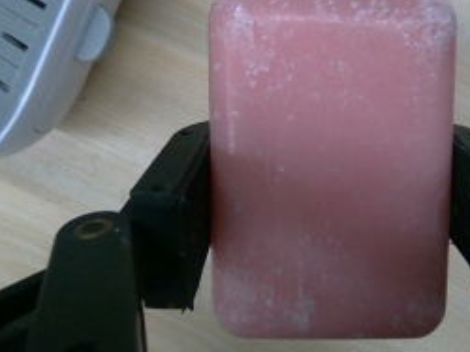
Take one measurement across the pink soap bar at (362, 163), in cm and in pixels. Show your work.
Physical span ≈ 4.6 cm
Endpoints: (213, 163), (450, 163)
Span in pixels = 450 - 213 = 237 px
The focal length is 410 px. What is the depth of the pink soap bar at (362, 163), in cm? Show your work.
Depth = focal length × physical span / span in pixels = 410 × 4.6 / 237 = 8.0 cm
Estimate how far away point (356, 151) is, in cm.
7.7
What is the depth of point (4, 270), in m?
0.195
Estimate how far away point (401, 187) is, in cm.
7.8
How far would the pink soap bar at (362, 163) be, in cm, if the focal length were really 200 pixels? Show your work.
Depth = focal length × physical span / span in pixels = 200 × 4.6 / 237 = 3.9 cm
